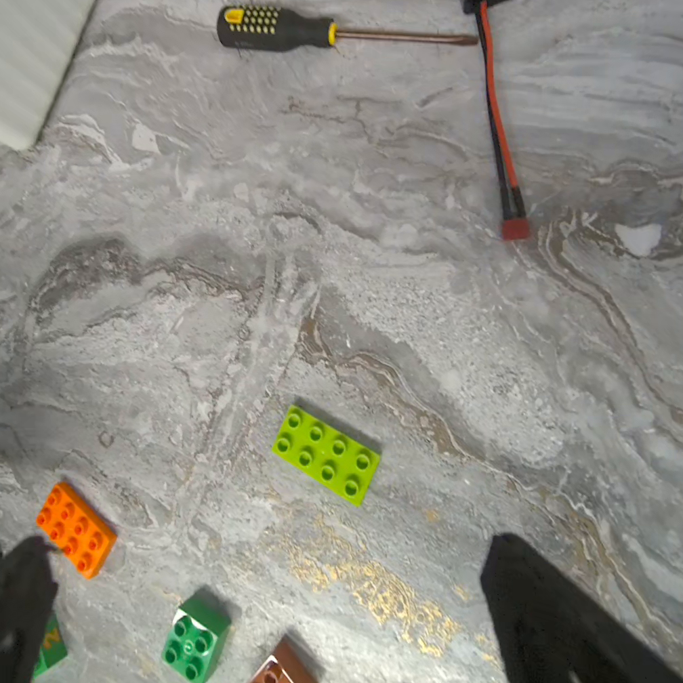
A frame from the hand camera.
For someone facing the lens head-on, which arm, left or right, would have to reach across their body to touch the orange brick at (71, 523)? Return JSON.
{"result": "left"}
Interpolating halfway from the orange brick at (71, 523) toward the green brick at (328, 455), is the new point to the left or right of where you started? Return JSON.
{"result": "right"}
